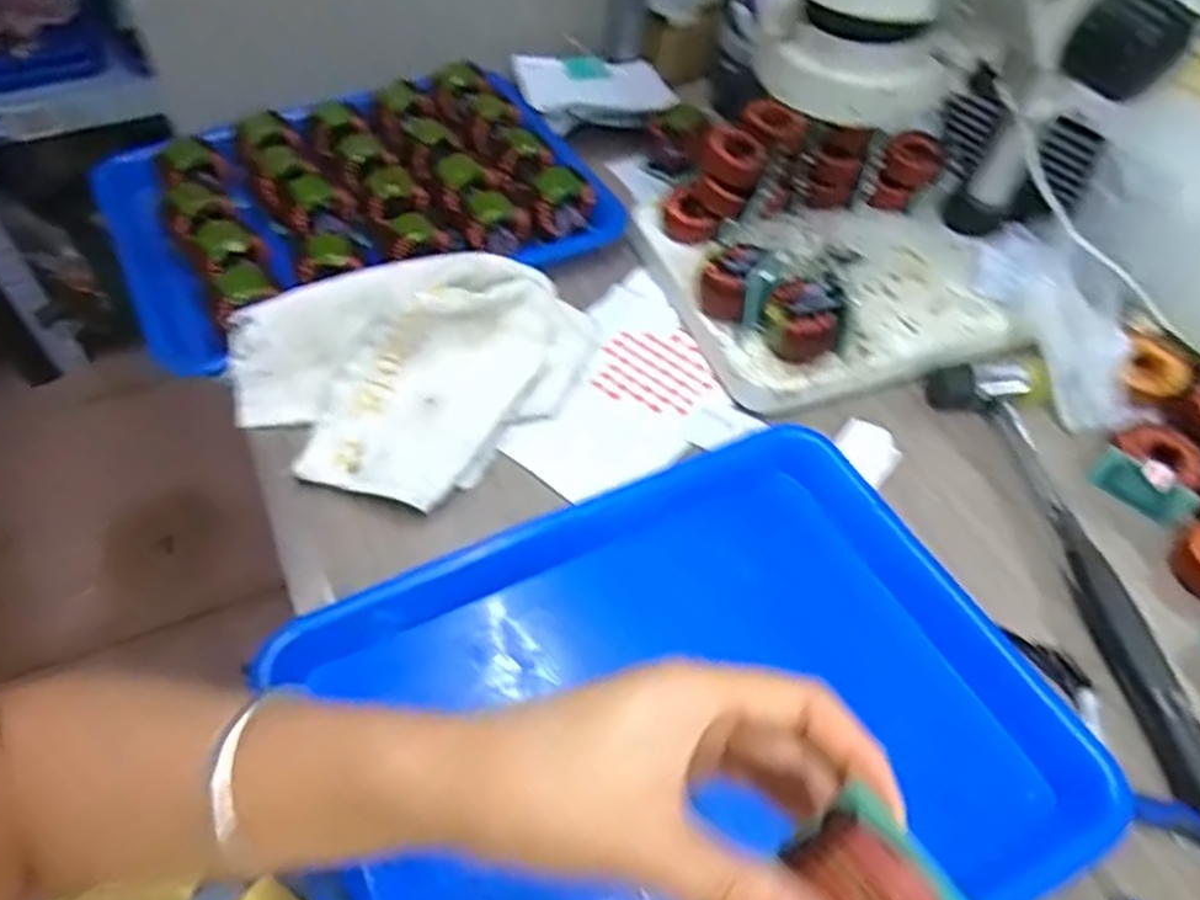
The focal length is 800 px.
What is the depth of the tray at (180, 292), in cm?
58.0
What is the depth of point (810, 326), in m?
0.466
